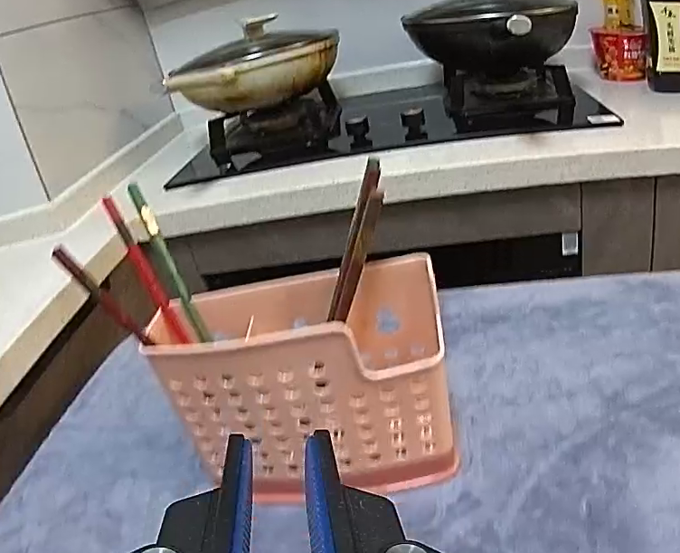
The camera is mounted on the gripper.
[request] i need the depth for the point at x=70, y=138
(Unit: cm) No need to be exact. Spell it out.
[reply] Ninety-one centimetres
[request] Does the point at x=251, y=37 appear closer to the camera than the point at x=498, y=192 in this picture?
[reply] No
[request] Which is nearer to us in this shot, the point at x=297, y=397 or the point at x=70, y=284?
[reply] The point at x=297, y=397
